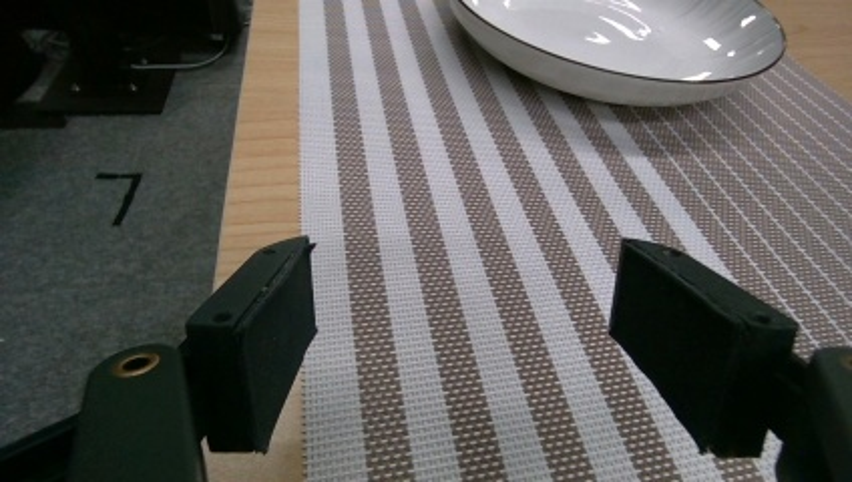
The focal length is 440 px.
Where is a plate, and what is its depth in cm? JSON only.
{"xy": [633, 53], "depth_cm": 25.5}
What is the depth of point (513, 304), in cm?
14.0
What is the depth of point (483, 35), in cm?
20.1
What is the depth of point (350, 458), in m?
0.107
